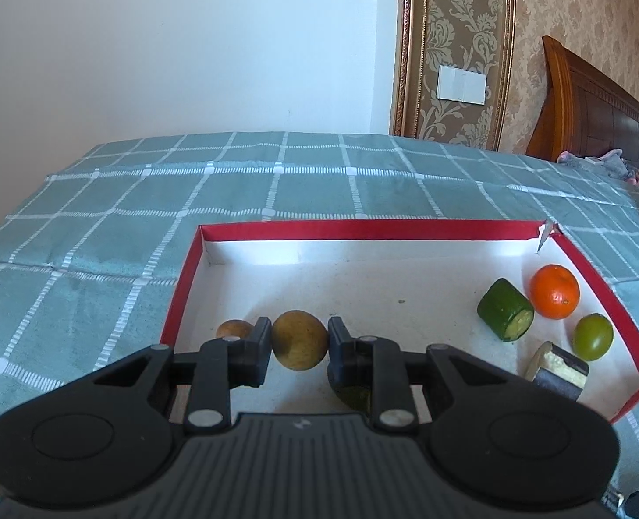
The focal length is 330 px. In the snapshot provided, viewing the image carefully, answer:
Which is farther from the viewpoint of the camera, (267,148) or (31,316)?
(267,148)

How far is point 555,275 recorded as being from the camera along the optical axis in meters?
0.20

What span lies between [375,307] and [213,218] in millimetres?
176

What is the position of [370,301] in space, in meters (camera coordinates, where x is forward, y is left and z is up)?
(0.216, -0.034, -0.028)

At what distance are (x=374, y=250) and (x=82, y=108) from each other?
0.73 meters

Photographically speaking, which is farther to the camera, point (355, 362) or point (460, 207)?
point (460, 207)

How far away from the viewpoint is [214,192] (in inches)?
13.31

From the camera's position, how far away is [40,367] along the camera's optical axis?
14.6cm

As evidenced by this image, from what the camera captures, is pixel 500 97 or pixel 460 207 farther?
pixel 500 97

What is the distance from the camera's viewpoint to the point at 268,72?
0.64 metres

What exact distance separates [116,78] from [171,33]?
0.16 m

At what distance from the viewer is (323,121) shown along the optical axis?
2.452 ft

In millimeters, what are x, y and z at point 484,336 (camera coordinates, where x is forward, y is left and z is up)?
(195, -111, -52)

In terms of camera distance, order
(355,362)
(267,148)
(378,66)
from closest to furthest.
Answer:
(355,362) < (267,148) < (378,66)

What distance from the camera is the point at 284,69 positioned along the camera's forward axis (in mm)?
646

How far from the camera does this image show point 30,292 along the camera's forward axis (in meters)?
0.19

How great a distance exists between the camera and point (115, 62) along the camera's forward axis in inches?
20.17

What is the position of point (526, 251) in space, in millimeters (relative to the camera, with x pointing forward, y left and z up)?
(264, -196, 5)

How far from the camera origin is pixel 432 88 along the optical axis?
688mm

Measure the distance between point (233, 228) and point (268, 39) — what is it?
593 millimetres

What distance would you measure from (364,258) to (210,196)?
18.5 cm

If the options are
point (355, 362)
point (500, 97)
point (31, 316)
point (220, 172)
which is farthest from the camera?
point (500, 97)

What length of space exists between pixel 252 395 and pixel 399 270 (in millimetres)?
140
